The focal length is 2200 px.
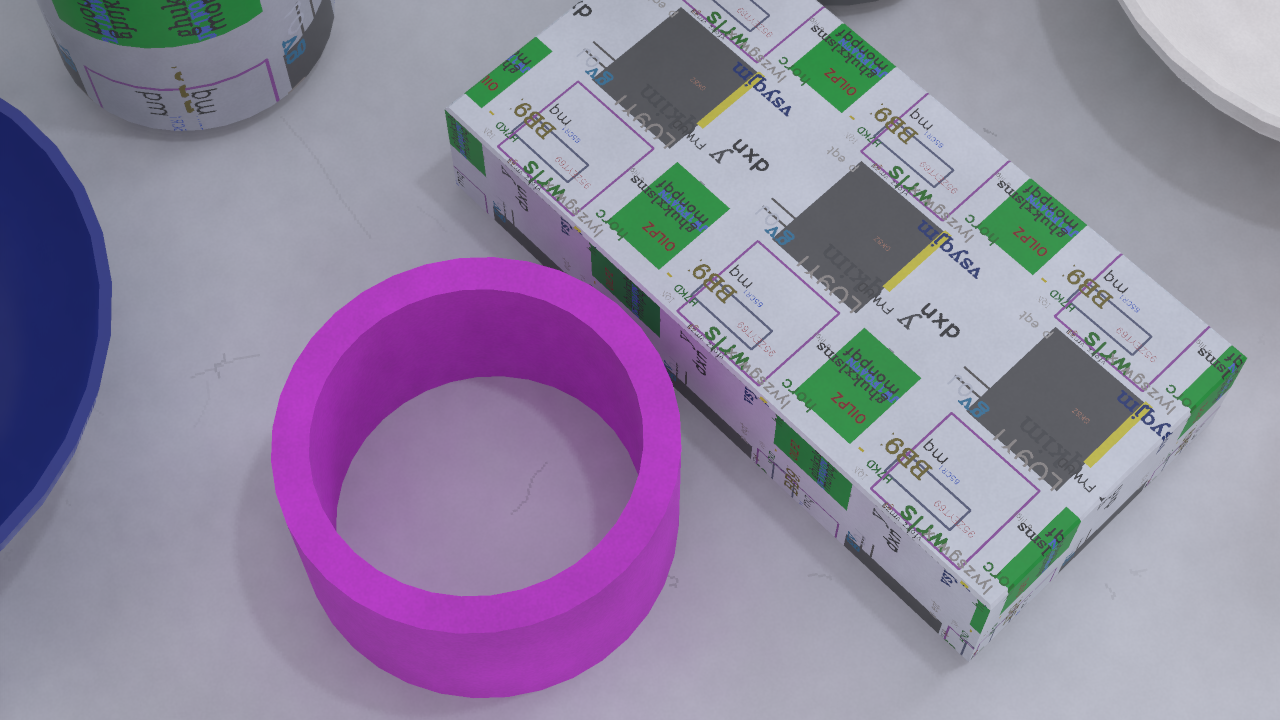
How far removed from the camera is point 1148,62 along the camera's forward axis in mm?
599

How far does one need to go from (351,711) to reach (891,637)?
0.427 feet

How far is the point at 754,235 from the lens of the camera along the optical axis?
1.745 ft

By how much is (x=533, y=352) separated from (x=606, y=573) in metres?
0.078

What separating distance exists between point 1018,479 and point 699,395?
3.35 inches

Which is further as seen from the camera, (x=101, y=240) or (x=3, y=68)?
(x=3, y=68)

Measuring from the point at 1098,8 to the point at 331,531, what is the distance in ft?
0.868

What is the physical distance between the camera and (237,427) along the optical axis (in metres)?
0.553

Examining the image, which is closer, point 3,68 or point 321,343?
point 321,343

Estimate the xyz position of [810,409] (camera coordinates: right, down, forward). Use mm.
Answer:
(40, 12, 512)

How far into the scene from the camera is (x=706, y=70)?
21.75 inches

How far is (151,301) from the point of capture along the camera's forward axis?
1.866 feet

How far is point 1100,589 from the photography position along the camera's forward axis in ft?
1.751

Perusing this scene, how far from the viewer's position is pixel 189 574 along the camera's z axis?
1.760ft

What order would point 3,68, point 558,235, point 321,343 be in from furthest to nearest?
point 3,68
point 558,235
point 321,343

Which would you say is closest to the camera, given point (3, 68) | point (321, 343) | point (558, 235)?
point (321, 343)

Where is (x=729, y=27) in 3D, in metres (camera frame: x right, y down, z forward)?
(0.023, -0.084, 0.558)

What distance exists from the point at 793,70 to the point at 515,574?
144mm

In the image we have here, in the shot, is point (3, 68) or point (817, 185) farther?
point (3, 68)

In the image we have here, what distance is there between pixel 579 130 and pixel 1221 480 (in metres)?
0.181

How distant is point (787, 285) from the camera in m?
0.526

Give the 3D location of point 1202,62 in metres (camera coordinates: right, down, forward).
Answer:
(0.149, -0.079, 0.584)

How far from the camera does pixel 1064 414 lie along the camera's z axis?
0.511 meters
